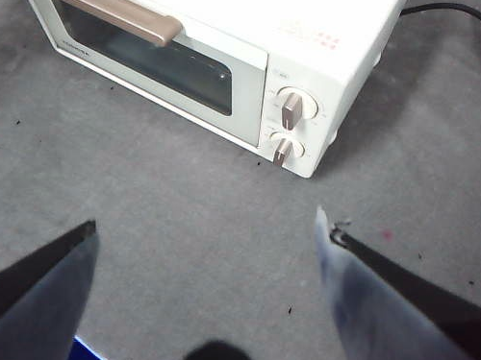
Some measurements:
Along the gripper's pointing direction, the oven at <280, 6> lies ahead of the fingertips by 248 millimeters.
Going by the hand-eye camera, the hand must shift toward the oven at <280, 6> up.
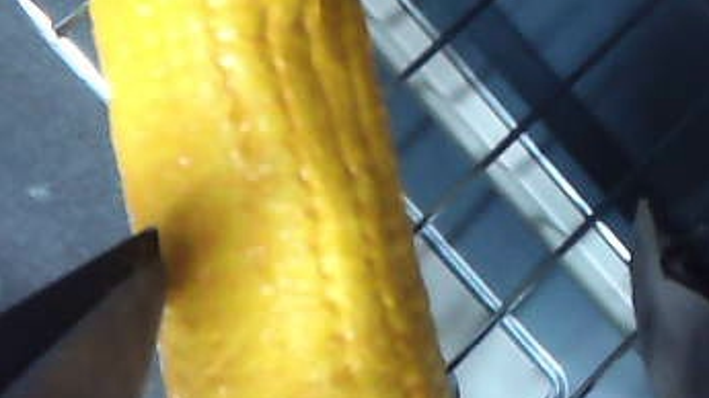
Going by the hand-eye camera, the hand must shift toward the corn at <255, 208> up.
